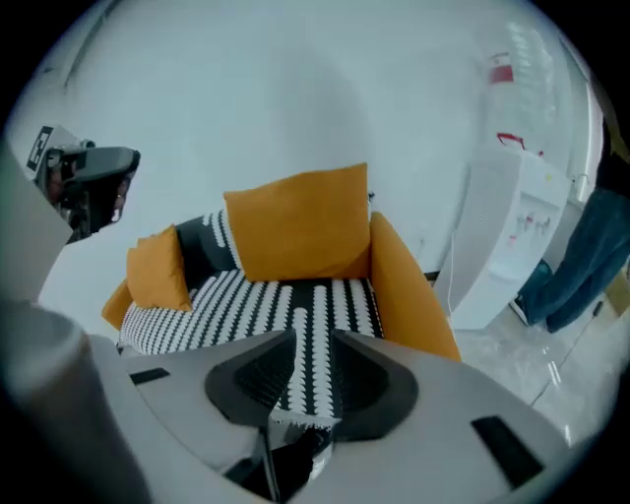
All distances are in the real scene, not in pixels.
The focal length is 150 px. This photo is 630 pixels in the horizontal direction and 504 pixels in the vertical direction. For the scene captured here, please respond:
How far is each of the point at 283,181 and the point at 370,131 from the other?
1.271 ft

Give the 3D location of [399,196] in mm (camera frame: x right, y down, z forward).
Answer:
(383, -252, 608)

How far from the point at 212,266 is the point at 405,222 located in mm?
1079

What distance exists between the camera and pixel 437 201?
599 mm

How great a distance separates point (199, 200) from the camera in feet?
2.147

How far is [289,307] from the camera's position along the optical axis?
526 millimetres

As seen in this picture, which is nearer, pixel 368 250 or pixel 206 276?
pixel 368 250

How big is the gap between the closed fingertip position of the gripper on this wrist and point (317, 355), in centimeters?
36.9

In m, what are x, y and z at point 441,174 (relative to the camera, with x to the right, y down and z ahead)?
(0.592, -0.360, 0.530)

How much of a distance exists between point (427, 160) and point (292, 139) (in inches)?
23.01

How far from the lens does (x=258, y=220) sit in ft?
1.687

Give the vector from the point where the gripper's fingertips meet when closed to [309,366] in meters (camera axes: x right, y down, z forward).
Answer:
(-0.010, 0.269, 0.246)

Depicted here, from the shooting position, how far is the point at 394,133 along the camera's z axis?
17.87 inches

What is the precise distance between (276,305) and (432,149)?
0.934 metres

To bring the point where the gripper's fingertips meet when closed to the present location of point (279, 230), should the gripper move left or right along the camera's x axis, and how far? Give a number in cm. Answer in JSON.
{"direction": "left", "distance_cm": 12.4}

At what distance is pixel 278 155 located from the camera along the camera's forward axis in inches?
20.82

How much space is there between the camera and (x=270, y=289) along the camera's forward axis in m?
0.602

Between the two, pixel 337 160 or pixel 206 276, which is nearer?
pixel 337 160

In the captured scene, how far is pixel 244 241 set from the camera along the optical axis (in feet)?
1.843

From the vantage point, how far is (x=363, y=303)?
0.503 metres

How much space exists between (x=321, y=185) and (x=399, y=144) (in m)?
0.391

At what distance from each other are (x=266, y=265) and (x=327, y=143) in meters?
0.544

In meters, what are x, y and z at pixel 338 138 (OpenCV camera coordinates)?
(0.084, -0.427, 0.479)

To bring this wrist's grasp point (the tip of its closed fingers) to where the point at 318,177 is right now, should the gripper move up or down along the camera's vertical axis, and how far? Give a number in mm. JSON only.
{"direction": "up", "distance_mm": 285}
